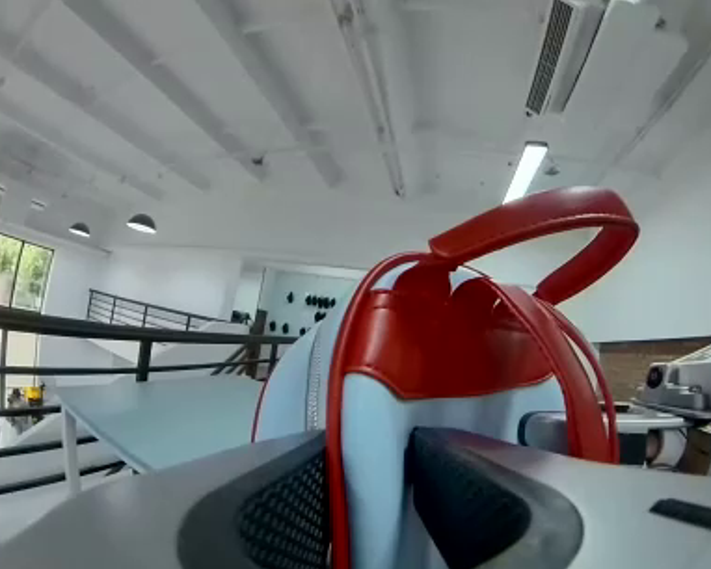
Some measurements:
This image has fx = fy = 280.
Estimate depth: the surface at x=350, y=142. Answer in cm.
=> 401 cm
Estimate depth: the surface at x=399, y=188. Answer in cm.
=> 443 cm
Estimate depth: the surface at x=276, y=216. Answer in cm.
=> 565 cm
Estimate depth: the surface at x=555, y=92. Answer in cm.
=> 150 cm
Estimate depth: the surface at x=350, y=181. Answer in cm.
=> 506 cm
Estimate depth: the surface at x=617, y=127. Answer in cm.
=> 210 cm
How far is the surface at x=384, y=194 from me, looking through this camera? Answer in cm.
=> 496 cm
